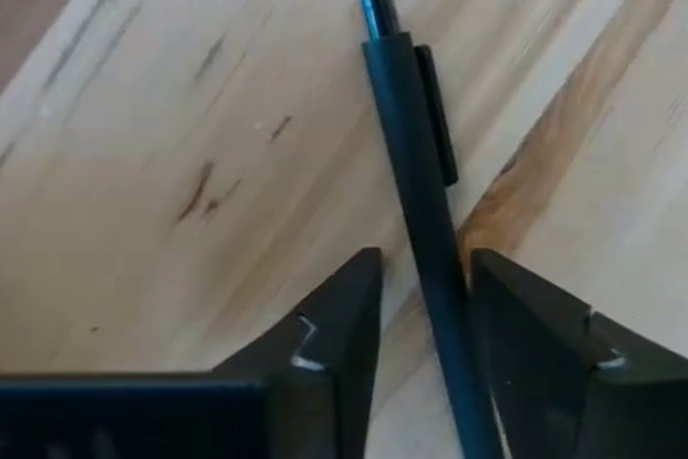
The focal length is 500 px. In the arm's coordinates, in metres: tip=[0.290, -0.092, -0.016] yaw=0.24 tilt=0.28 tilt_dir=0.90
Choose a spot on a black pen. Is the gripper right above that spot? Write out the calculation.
Black pen: pixel (415, 184)
Where the gripper would land: (432, 274)
Error right in the image ≈ -0.006 m
Error up in the image ≈ 0.022 m
Image right, in the arm's axes = (cos(yaw), sin(yaw)) = (cos(0.24), sin(0.24)) = (0.971, 0.238)
Image up, in the arm's axes = (-sin(yaw), cos(yaw)) = (-0.238, 0.971)
Move = error right · image right + error up · image up = -0.006 · (0.971, 0.238) + 0.022 · (-0.238, 0.971) = (-0.011, 0.020) m
Goal = tip + move = (0.290, -0.092) + (-0.011, 0.020) = (0.279, -0.072) m
Length of the move = √((-0.011)² + 0.020²) = 0.023 m
Lined up (within 0.02 m)? 0.023 ≥ 0.02, so no
